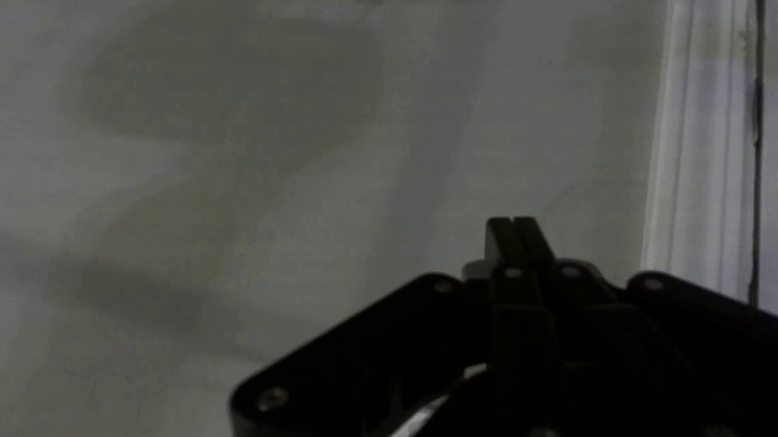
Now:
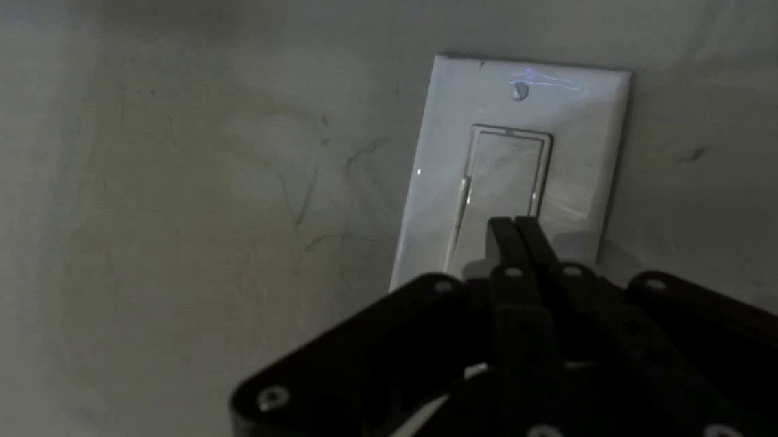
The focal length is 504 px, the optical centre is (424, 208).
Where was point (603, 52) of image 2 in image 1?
hidden
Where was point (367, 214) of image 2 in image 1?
out of view
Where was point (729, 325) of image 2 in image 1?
on the gripper
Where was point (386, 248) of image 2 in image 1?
out of view
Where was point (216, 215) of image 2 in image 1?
out of view
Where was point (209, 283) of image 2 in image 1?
out of view
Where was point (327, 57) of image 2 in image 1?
hidden
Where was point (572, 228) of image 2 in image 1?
out of view
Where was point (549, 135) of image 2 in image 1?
out of view
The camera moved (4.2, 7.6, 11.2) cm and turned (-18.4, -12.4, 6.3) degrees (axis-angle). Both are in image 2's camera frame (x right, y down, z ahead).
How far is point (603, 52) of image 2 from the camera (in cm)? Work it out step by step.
Match in image 1: hidden, so can't triangulate
Depth ≈ 19.6 cm
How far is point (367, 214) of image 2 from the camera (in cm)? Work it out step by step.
Match in image 1: out of view, so can't triangulate
Depth ≈ 22.7 cm
